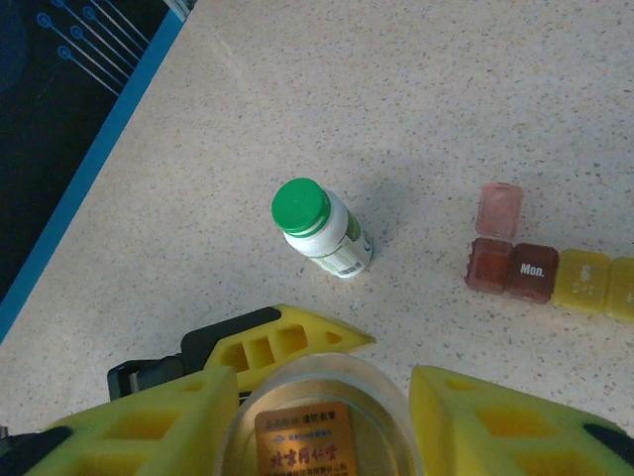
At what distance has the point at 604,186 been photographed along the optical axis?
0.288 meters

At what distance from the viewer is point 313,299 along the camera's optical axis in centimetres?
35.4

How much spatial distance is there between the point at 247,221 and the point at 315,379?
35.2 centimetres

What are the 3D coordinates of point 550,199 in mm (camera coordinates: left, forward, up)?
(-181, 301, 33)

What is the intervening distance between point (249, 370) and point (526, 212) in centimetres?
26.0

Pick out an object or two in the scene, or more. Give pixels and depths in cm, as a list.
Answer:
- green cap (318, 225): 26.4 cm
- yellow container (582, 281): 25.2 cm
- dark red container (490, 266): 28.0 cm

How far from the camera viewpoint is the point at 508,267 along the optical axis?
275mm

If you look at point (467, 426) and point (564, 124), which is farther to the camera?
point (564, 124)

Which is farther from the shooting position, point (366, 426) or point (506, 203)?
point (506, 203)

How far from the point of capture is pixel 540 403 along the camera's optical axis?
7.0cm

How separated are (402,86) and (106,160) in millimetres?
445

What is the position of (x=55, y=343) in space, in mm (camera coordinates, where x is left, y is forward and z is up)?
(326, 476, -126)

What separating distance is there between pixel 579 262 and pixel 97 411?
284mm

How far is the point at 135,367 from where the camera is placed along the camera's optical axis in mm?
156

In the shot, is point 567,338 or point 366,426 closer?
point 366,426

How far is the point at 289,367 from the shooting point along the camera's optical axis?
3.69 inches

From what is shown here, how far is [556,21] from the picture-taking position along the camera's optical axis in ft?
1.165

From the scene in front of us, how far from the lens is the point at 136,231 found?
491 mm
